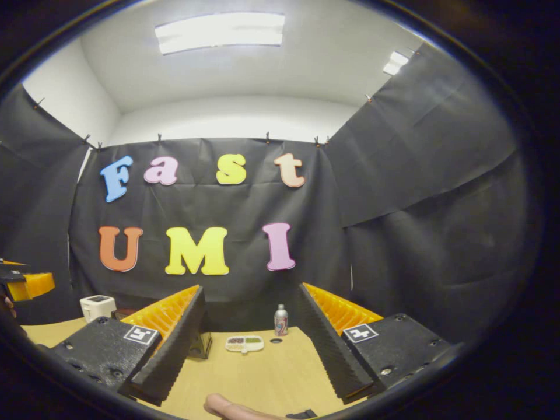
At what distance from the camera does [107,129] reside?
1227 millimetres

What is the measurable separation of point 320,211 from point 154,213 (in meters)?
0.987

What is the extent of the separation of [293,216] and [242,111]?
1.480m

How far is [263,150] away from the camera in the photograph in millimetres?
1233

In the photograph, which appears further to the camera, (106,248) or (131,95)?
(131,95)

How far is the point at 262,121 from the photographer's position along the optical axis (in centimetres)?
173.9

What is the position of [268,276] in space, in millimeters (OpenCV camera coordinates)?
(-53, 398, 933)

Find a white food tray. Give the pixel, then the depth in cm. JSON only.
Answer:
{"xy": [245, 343], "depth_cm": 59.9}

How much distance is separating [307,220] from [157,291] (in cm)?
96.4

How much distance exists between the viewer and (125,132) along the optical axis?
129.5 centimetres

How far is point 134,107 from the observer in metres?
1.502

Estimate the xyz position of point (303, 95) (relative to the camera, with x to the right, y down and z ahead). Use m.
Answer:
(0.424, -1.843, 2.189)

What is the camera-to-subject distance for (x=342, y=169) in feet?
3.845

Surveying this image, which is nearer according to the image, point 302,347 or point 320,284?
point 302,347

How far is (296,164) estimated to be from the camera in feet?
4.050

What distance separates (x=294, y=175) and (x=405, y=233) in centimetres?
77.2

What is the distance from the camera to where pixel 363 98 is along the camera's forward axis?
2.258m
